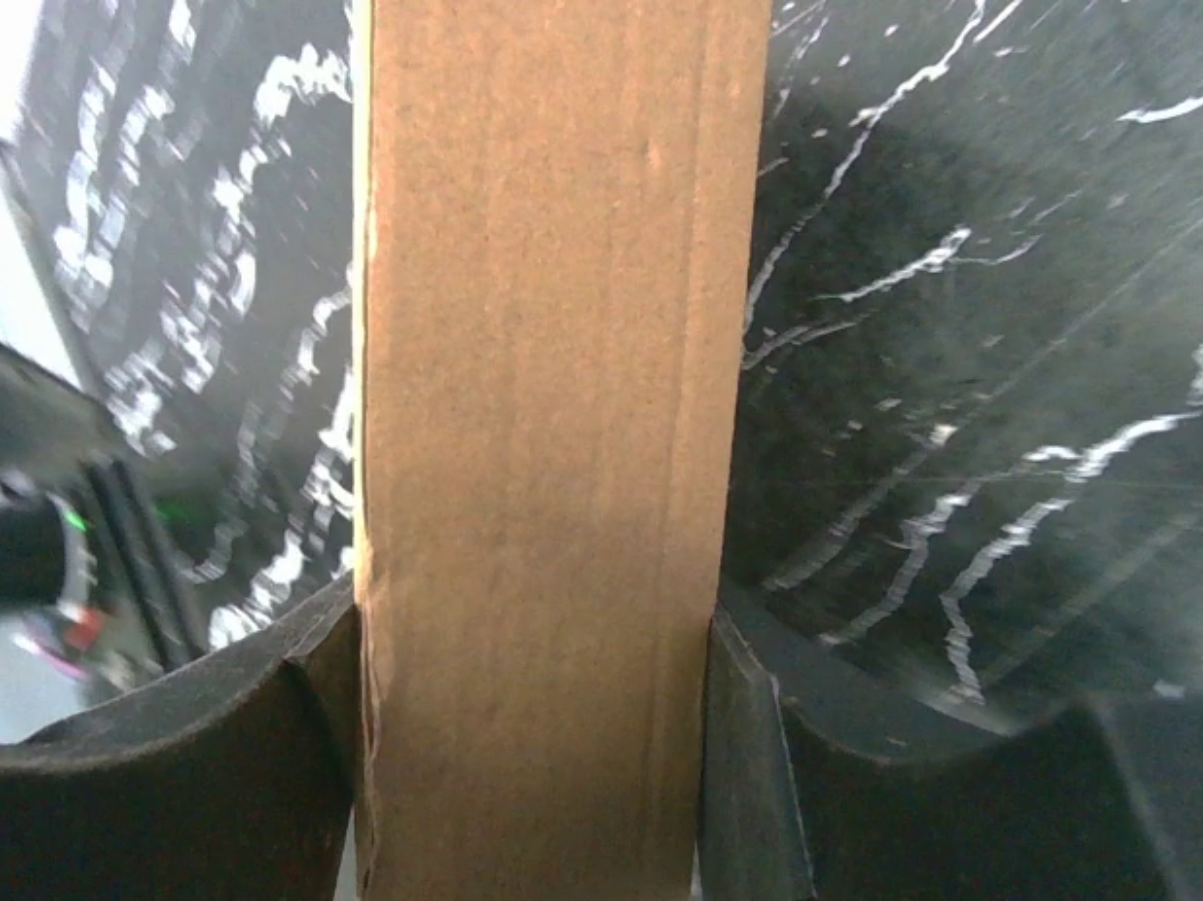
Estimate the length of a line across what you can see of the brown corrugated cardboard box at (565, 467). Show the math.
True span ≈ 4.5 cm
Endpoints: (361, 467), (727, 467)
Apparent span = 727 − 361 = 366 px
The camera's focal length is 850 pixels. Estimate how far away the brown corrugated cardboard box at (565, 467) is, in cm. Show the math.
Depth = focal length × true span / apparent span = 850 × 4.5 / 366 = 10.5 cm
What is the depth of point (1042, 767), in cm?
4.2
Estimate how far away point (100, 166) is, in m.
0.429
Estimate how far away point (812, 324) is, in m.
0.186
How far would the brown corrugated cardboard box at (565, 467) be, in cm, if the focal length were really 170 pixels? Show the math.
Depth = focal length × true span / apparent span = 170 × 4.5 / 366 = 2.1 cm
